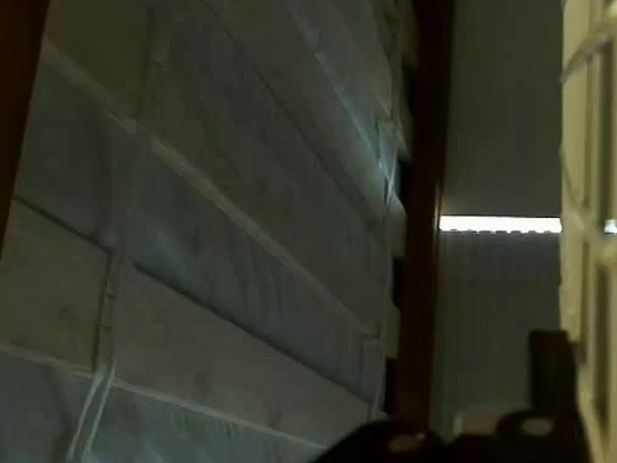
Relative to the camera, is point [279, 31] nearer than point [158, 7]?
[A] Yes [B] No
B

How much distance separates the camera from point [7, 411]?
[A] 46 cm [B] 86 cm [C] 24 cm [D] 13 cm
A

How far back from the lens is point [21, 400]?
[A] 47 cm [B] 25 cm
A

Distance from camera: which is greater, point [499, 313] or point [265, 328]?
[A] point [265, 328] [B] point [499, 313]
B

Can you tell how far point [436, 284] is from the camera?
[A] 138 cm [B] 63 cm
A

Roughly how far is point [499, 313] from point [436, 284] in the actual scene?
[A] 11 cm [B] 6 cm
A

